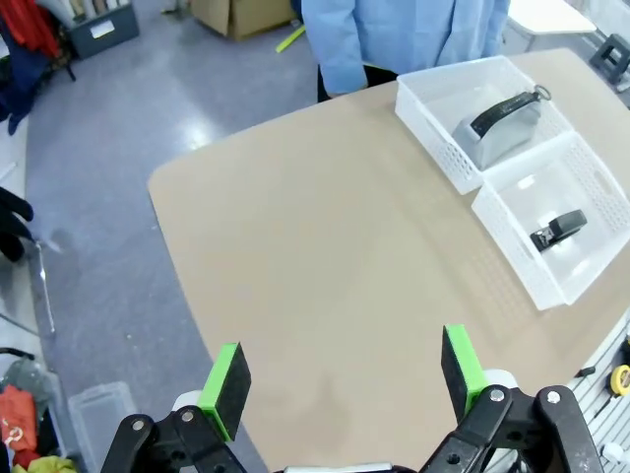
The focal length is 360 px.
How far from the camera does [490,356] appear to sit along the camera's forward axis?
42.2 centimetres

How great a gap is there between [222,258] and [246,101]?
5.219ft

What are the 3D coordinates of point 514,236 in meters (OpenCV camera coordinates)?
(0.271, -0.007, 0.438)

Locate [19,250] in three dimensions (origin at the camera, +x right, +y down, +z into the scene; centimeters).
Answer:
(-139.3, 3.9, 125.8)

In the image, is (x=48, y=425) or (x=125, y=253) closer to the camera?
(x=48, y=425)

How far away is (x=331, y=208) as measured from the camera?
0.500 meters

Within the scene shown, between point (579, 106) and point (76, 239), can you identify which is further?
point (76, 239)

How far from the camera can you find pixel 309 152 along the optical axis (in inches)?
21.23

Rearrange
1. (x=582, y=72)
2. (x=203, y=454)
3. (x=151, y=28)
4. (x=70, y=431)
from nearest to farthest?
(x=203, y=454), (x=582, y=72), (x=70, y=431), (x=151, y=28)

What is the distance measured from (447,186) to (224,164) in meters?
0.345

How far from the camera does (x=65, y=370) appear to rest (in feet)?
3.916

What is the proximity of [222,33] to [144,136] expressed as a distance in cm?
92.5

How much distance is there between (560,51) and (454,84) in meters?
0.567

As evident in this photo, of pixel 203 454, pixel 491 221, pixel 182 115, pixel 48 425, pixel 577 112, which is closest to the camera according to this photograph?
pixel 203 454

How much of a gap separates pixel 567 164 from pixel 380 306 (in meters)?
0.477

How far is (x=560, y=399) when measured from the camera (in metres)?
0.078

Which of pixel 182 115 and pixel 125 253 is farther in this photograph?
pixel 182 115

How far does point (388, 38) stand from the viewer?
24.72 inches

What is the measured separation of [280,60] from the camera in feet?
6.459

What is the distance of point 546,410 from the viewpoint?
0.075 meters

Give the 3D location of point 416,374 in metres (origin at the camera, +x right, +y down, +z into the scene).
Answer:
(0.124, 0.164, 0.411)

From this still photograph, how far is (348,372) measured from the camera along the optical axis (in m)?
0.409

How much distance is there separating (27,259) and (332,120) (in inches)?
67.11
